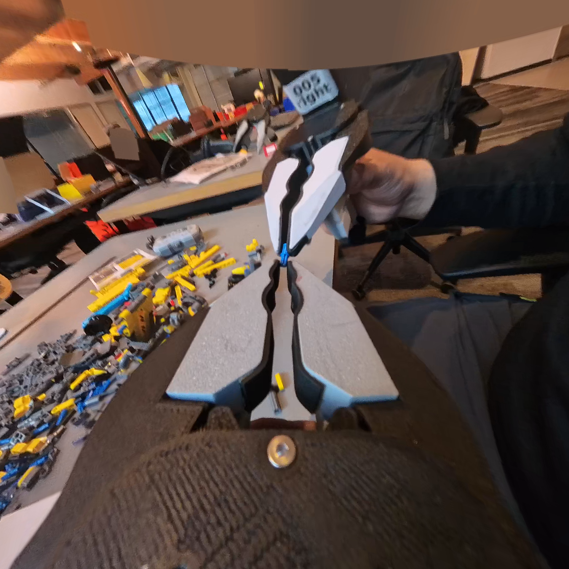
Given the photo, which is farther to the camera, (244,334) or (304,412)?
(304,412)

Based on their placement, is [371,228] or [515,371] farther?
[371,228]

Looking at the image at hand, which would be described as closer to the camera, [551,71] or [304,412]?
[304,412]

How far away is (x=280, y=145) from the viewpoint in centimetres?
21.9

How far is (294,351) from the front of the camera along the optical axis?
77 millimetres

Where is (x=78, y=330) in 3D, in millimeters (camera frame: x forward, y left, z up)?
(397, 343, -77)

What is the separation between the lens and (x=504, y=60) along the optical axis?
12.427 feet

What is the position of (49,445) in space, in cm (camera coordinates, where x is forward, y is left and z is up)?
(23.6, 23.3, -16.0)

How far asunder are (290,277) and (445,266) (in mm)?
310

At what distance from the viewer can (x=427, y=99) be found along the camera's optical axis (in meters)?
0.743

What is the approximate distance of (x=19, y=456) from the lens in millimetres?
233

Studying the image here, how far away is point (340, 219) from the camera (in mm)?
182

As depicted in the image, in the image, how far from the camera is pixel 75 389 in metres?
0.282

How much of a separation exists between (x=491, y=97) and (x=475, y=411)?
16.381 feet

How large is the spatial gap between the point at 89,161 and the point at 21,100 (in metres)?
2.966

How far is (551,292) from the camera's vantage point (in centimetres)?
21.9

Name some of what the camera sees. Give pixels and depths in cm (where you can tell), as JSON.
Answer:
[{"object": "yellow peg", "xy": [279, 380], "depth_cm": 21.5}, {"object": "small blue pin", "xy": [284, 255]}, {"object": "grey table", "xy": [240, 228], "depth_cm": 54.3}]

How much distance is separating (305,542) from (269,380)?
0.043 m
